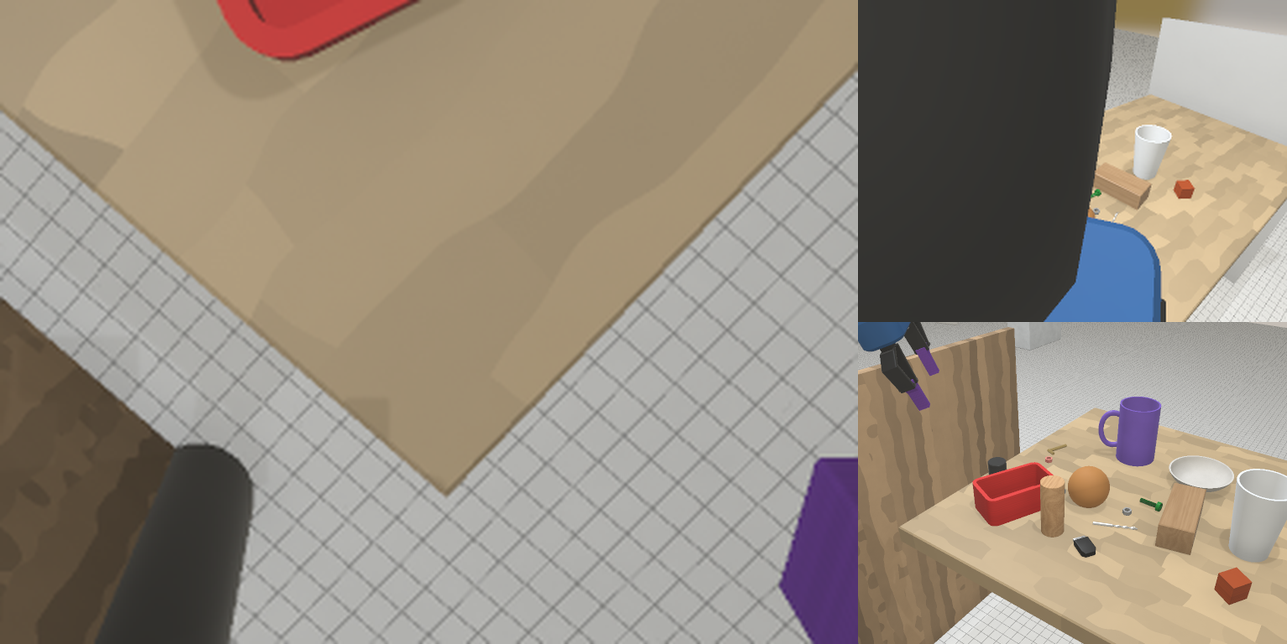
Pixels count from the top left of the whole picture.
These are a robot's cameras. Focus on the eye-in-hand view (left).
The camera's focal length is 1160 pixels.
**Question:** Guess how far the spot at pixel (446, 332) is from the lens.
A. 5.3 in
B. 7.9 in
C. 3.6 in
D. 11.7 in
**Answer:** D

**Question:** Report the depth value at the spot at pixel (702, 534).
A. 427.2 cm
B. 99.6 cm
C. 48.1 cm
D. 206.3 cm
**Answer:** B

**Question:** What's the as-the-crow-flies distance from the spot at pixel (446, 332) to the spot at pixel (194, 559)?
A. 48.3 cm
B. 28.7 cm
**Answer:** A

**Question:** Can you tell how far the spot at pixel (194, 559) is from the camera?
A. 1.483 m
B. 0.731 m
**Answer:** B

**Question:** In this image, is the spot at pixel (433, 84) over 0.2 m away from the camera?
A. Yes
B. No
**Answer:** A

